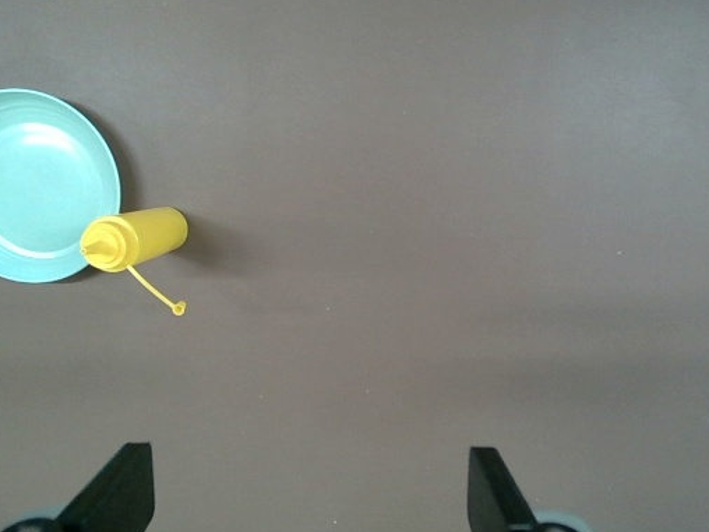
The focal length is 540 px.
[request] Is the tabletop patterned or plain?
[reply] It is plain grey with a few tiny light specks.
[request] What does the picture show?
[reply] A yellow squeeze bottle lies against a turquoise plate on a plain grey surface, with two dark gripper fingers at the bottom edge.
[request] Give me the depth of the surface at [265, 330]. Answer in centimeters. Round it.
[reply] I'd estimate 60 cm.
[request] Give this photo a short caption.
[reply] Yellow squeeze bottle beside a turquoise plate
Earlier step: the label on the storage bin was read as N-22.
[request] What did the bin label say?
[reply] N-22
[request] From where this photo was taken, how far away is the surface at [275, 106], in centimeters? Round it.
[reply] Somewhere near 56 cm.
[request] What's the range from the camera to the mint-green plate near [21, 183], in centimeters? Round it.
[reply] It's about 57 cm away.
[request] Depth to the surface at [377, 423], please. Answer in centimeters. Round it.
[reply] Maybe 62 cm.
